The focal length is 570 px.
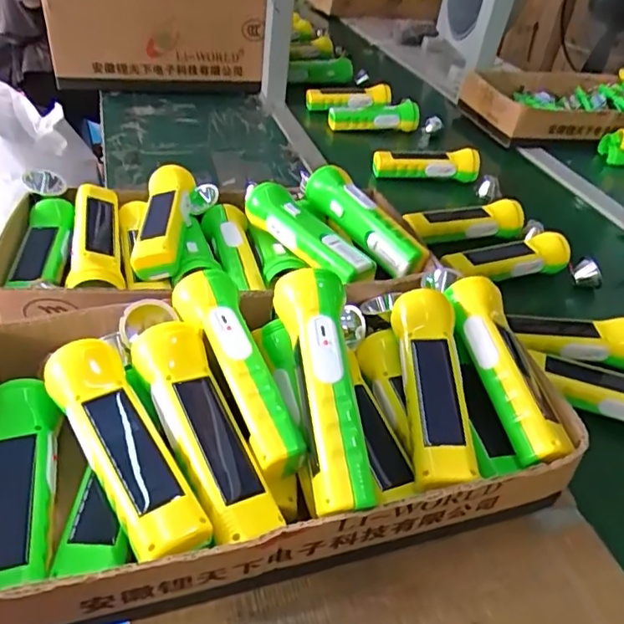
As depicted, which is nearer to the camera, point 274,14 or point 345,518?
point 345,518

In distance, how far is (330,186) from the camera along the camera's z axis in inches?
24.91

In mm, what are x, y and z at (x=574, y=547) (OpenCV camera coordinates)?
(193, 173, 419)

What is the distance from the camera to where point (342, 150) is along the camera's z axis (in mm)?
1104

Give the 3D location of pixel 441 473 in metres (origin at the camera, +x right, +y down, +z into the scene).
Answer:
(0.085, 0.107, 0.375)

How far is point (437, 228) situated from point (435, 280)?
24.5cm

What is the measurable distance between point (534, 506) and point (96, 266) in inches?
16.74

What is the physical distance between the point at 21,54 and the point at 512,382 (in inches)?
59.32

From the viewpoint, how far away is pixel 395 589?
385 mm

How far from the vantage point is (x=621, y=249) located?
1.01 meters

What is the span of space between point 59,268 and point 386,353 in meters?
0.33

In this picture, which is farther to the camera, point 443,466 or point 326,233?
point 326,233

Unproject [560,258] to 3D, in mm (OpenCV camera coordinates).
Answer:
(309, -66, 707)

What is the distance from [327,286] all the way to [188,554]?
19.4 centimetres

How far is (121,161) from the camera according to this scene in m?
0.83

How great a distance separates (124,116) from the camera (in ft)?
3.35

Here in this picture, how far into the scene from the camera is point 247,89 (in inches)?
45.05

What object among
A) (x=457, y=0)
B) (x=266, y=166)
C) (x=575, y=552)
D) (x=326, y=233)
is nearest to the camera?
(x=575, y=552)

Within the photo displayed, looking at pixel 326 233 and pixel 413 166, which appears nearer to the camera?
pixel 326 233

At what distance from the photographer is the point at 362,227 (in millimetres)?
610

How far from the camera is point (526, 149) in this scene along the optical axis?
3.526ft

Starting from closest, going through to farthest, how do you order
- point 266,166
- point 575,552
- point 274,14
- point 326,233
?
1. point 575,552
2. point 326,233
3. point 266,166
4. point 274,14

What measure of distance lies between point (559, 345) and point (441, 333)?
0.622 ft
